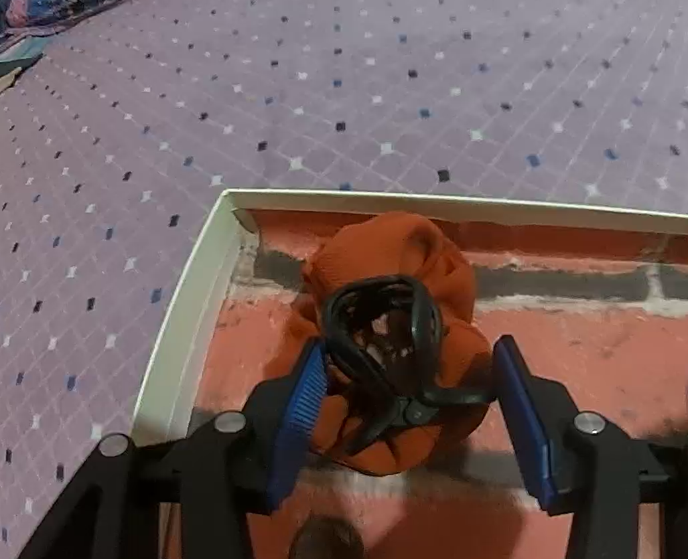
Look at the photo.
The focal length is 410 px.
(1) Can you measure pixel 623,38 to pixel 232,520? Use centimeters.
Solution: 43.3 centimeters or so.
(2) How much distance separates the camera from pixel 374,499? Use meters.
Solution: Roughly 0.139 meters.
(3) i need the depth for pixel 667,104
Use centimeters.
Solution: About 21.5 centimeters from the camera.
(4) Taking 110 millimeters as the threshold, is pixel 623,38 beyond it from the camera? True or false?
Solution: True
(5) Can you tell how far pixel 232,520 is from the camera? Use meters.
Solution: The depth is 0.055 meters.
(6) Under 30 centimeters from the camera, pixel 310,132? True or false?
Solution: True
